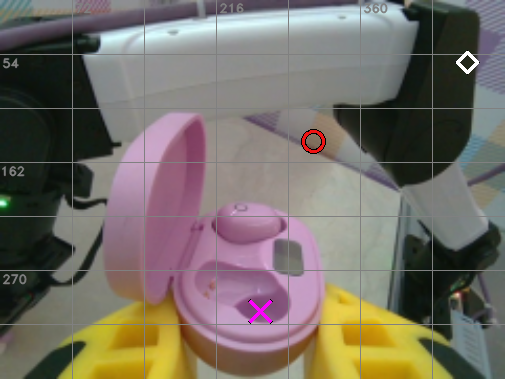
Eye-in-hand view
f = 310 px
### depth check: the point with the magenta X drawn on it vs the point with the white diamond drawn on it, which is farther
the point with the white diamond drawn on it

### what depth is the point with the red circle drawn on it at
80.5 centimetres

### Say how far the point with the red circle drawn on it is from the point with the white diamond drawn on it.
63.0 centimetres

